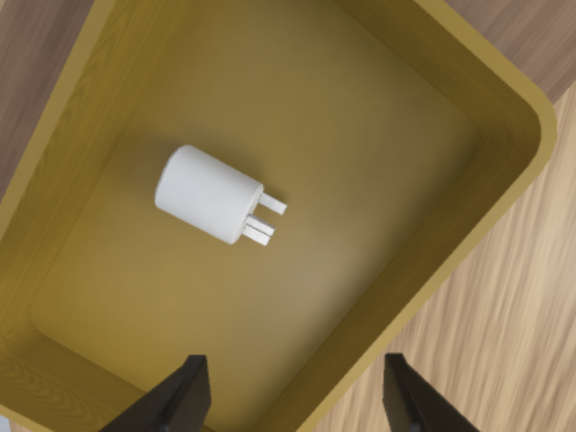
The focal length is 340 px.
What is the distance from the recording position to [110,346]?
0.796 ft

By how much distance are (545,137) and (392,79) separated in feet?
0.286

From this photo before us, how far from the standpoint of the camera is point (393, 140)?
207 millimetres

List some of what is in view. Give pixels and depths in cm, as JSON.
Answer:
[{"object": "plug", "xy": [214, 197], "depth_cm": 18.2}, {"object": "bin", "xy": [283, 106], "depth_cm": 20.9}]

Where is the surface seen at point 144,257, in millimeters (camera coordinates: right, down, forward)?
(-93, 30, 230)

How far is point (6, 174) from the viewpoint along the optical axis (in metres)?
0.230

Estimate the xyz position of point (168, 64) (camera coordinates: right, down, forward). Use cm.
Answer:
(-6.6, -8.3, 21.0)

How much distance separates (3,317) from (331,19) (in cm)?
26.3

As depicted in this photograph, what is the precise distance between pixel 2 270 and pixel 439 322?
0.266 metres

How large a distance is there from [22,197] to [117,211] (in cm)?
5.9

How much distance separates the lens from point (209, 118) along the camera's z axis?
0.213 metres

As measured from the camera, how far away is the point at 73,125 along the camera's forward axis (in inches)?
6.79

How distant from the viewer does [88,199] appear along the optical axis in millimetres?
226

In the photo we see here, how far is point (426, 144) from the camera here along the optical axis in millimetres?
206

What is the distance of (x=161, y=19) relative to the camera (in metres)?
0.187
